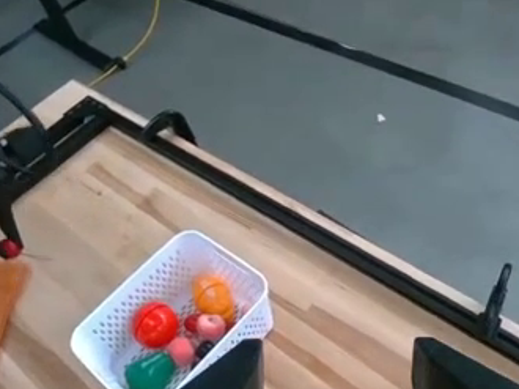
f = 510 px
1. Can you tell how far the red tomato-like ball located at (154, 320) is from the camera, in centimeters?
~59.8 centimeters
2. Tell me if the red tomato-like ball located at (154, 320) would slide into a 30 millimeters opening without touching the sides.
no
